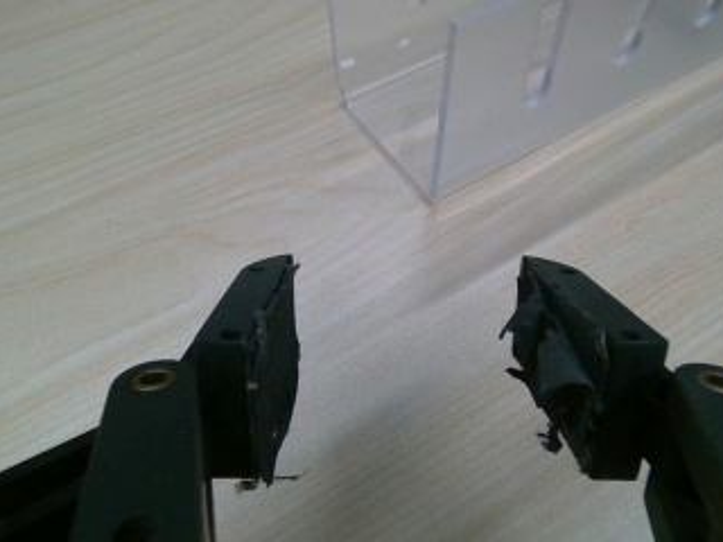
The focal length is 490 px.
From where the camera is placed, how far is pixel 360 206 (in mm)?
182

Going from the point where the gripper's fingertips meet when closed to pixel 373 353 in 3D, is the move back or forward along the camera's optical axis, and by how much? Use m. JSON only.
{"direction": "forward", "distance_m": 0.038}

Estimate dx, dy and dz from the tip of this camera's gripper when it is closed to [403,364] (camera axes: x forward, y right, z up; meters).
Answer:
(0.036, 0.002, -0.021)

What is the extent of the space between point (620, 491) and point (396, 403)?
63 mm

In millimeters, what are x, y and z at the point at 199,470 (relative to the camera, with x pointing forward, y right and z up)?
(54, -18, -22)

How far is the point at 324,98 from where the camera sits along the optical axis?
0.21 m

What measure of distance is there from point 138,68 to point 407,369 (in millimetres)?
190

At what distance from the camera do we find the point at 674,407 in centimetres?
6.7

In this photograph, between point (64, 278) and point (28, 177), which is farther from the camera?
point (28, 177)

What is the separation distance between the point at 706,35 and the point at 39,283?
0.878ft

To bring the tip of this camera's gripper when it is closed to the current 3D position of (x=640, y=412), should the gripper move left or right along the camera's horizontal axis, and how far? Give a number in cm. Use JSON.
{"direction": "right", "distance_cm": 3.2}

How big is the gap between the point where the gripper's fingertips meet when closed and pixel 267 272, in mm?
35

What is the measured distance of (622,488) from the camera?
12.8 cm

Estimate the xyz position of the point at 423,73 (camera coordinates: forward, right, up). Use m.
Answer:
(0.217, 0.028, 0.088)

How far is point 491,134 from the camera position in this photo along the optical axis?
0.534ft

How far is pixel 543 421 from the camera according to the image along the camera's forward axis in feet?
0.45

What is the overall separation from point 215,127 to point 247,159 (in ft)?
0.08

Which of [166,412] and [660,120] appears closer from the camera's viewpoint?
[166,412]

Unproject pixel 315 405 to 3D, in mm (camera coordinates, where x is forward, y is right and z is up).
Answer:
(144, -14, -40)

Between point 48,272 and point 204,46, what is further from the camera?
point 204,46

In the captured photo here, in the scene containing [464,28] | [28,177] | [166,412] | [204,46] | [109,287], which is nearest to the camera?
[166,412]

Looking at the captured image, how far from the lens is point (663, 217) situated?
0.17 m

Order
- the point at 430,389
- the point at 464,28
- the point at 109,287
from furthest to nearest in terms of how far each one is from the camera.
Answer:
1. the point at 109,287
2. the point at 430,389
3. the point at 464,28

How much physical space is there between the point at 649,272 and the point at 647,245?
11 mm

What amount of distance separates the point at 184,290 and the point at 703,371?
147mm

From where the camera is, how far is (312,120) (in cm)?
20.6

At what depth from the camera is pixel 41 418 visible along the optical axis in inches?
5.74
